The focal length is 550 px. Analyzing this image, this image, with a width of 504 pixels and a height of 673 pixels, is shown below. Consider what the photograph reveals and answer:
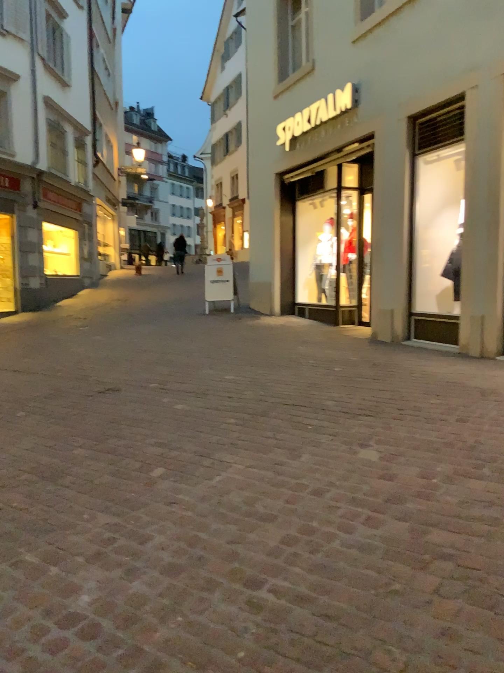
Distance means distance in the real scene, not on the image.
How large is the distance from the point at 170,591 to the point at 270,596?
386 millimetres

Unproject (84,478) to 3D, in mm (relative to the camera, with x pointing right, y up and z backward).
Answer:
(-985, -880, -3275)

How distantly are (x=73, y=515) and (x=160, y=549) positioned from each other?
25.5 inches

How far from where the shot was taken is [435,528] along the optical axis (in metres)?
2.36

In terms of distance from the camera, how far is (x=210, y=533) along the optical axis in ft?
8.21

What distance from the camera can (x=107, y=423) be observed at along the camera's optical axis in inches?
168

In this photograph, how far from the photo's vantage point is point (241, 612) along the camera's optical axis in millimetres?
1948

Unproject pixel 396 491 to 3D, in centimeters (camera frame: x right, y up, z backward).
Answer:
(71, -79, -271)

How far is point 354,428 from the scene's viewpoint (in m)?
3.62

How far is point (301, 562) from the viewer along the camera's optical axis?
221 centimetres

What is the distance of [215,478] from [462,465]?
52.0 inches

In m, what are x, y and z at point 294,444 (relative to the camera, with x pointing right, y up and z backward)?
(0.27, -0.72, -3.46)

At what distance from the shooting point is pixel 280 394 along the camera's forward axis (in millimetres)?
4523

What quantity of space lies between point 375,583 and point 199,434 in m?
1.98

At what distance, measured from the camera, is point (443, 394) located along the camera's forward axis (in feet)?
13.6

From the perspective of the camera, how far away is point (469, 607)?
186 cm

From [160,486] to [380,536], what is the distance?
1274mm
